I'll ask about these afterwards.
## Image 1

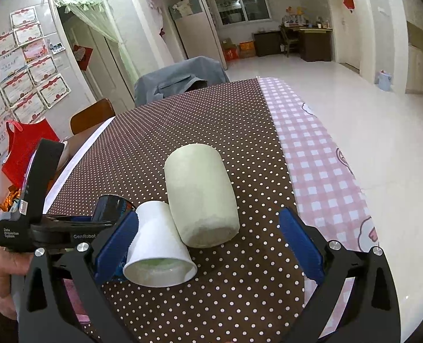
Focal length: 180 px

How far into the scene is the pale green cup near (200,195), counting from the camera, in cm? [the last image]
16.9cm
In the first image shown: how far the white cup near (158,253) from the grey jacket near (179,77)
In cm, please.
83.4cm
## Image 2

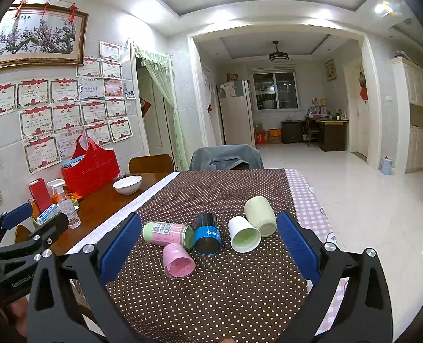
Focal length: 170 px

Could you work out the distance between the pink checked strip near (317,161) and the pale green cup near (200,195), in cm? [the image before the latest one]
18.5cm
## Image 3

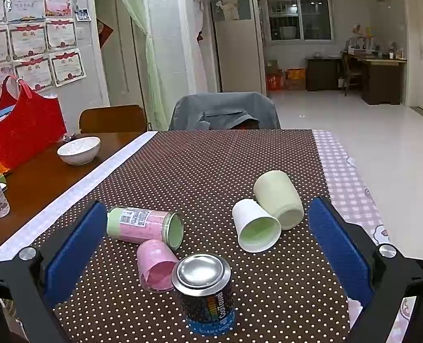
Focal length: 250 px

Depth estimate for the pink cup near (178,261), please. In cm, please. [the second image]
32.1cm
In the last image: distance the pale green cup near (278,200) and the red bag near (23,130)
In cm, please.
101.2cm
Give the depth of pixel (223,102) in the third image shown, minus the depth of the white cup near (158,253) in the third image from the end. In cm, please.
102.5cm
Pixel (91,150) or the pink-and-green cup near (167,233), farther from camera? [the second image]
pixel (91,150)
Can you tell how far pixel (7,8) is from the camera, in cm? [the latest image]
73.7cm
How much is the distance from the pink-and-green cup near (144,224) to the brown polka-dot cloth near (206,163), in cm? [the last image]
34.8cm
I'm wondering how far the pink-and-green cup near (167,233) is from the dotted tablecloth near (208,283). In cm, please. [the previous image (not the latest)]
16.2cm
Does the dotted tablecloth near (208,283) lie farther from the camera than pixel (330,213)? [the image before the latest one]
no
